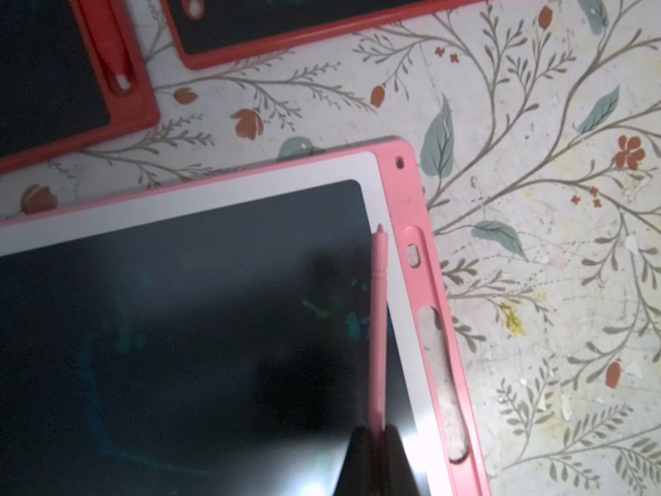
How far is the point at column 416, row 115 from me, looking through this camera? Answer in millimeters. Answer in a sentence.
The distance between the lens and the point at column 416, row 115 is 133 mm.
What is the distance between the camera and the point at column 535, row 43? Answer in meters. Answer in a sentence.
The point at column 535, row 43 sits 0.134 m from the camera.
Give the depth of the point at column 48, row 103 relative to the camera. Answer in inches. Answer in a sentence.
The distance between the lens and the point at column 48, row 103 is 5.0 in.
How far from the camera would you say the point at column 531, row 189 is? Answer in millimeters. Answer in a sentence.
In this image, the depth of the point at column 531, row 189 is roughly 132 mm.
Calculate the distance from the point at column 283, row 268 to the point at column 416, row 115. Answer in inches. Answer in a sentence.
The direct distance between the point at column 283, row 268 and the point at column 416, row 115 works out to 3.1 in.
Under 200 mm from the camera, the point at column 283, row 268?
Yes.
